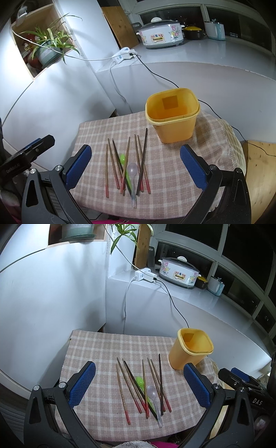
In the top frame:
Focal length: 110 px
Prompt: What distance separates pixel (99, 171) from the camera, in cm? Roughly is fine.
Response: Maybe 34 cm.

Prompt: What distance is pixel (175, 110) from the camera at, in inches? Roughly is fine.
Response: It's 14 in away.

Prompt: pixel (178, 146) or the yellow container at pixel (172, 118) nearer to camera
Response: Looks like the yellow container at pixel (172, 118).

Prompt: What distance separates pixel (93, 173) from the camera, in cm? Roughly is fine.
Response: Close to 34 cm.

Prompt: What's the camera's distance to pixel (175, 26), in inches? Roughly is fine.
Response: 15 in, roughly.

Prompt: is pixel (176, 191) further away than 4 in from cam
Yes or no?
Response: yes

